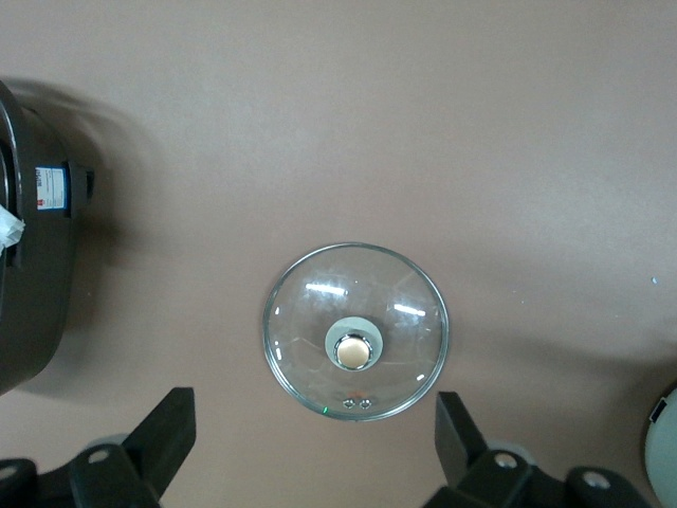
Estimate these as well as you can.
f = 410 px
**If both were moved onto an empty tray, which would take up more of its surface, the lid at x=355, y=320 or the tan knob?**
the lid

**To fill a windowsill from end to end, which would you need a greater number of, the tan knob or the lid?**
the tan knob

